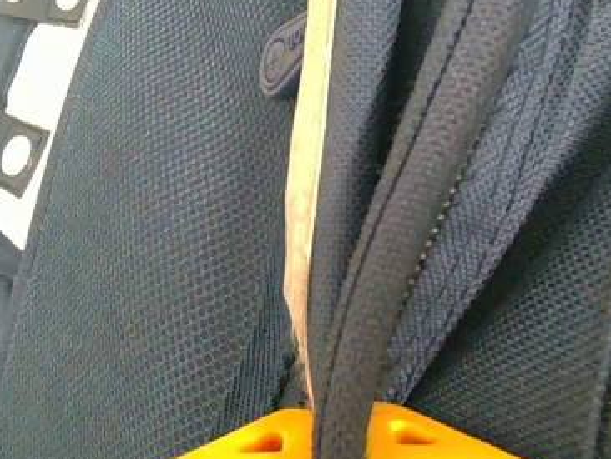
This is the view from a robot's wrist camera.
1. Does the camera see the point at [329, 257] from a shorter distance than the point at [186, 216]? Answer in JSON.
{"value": true}
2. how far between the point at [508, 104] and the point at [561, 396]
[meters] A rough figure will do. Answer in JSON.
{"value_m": 0.04}
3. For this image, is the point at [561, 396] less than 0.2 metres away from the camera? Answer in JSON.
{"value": true}
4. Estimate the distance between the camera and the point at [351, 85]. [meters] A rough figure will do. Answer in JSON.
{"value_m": 0.09}
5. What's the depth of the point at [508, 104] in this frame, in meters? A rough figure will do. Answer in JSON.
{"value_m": 0.08}
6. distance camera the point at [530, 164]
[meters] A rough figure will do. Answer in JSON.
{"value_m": 0.09}
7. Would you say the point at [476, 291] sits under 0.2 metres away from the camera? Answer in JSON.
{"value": true}
